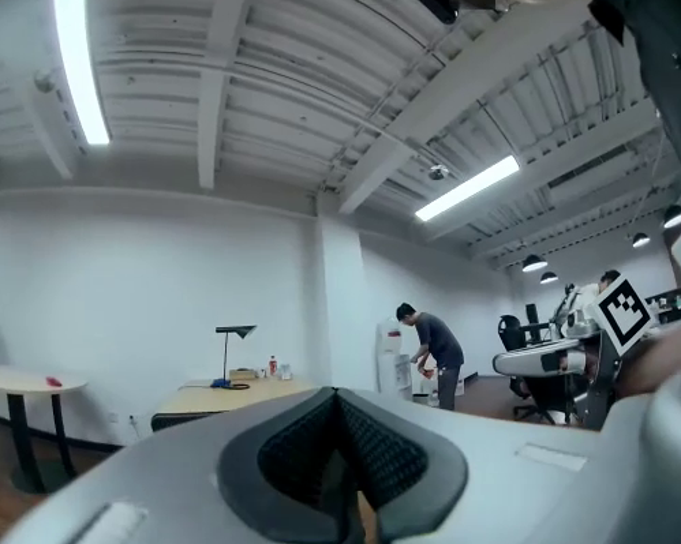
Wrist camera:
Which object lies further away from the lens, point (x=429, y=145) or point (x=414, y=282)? It's point (x=414, y=282).
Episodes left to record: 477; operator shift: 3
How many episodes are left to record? 477 episodes
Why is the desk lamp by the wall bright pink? The desk lamp isn't pink; it is black.
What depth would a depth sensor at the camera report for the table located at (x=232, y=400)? Roughly 98 cm.
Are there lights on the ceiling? Yes, there are.
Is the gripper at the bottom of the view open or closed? The gripper looks closed, with its finger tips together.
